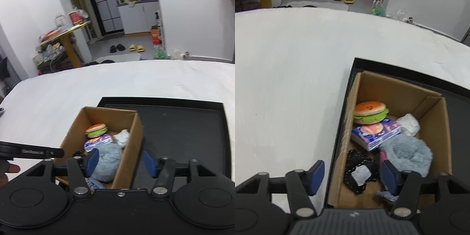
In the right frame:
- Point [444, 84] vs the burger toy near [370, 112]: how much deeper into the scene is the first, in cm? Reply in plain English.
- Along the optical axis, point [444, 84] lies beyond the burger toy near [370, 112] by 11.3 cm.
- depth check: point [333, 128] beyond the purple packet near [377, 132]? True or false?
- True
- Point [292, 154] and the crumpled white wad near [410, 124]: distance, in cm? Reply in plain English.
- In the real scene, point [292, 154] and the crumpled white wad near [410, 124] are separated by 20.9 cm, point to point.
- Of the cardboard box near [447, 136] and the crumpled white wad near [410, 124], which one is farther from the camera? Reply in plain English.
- Of the crumpled white wad near [410, 124] and the cardboard box near [447, 136], the one sitting further away is the crumpled white wad.
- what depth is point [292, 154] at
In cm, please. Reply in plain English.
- The distance between the lens and point [292, 154] is 26.8 cm.
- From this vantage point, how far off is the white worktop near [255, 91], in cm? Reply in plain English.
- In camera coordinates, the white worktop near [255, 91] has a depth of 32.3 cm.
